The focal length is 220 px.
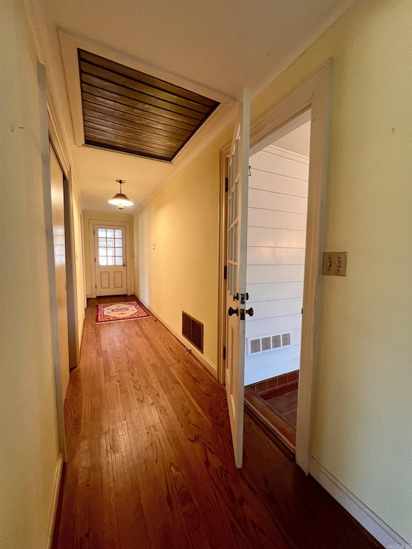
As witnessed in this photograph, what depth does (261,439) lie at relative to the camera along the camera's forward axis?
4.84 ft

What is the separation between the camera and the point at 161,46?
124cm

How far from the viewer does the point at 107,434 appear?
1.50 m

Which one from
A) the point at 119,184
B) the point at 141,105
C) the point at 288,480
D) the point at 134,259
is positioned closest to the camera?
the point at 288,480

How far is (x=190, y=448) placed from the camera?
54.4 inches

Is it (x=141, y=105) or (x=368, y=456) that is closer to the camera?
(x=368, y=456)

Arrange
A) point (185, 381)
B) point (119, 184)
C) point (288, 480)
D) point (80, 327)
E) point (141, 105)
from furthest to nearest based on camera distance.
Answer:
point (119, 184) → point (80, 327) → point (185, 381) → point (141, 105) → point (288, 480)

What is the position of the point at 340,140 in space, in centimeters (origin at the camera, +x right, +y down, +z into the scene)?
(64, -64, 104)

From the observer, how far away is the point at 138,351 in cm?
277

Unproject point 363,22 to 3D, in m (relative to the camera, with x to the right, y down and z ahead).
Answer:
(0.67, -1.08, 0.93)

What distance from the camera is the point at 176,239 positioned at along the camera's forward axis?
10.1ft

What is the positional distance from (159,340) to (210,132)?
2.64 meters

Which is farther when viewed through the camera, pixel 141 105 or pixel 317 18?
pixel 141 105

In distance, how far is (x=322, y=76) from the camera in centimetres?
107

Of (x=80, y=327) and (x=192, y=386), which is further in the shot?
(x=80, y=327)

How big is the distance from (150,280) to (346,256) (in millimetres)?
3900

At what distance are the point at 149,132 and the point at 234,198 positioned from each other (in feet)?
4.07

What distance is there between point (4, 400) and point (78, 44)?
1.74 meters

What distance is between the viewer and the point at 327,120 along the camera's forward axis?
3.50 feet

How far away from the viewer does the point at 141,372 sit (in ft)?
7.43

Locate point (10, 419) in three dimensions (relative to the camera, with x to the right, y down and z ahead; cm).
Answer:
(-54, 40, 60)

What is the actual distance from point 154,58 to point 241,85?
1.94 ft

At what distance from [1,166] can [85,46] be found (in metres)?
1.16
